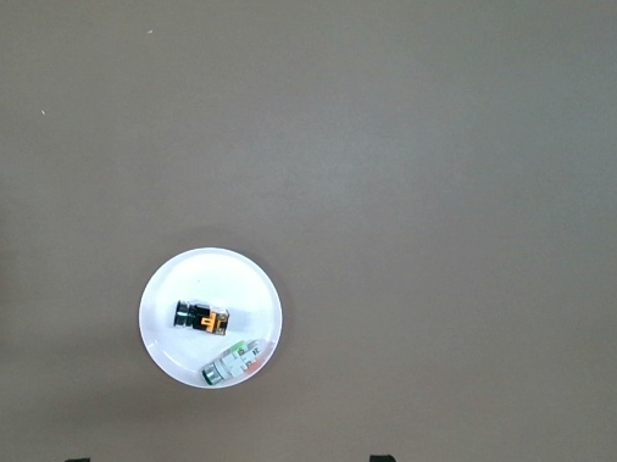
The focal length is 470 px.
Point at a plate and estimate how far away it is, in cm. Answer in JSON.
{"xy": [216, 277], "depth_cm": 62.0}
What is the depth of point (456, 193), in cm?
61.6
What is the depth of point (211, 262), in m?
0.615
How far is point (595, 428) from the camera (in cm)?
66.2
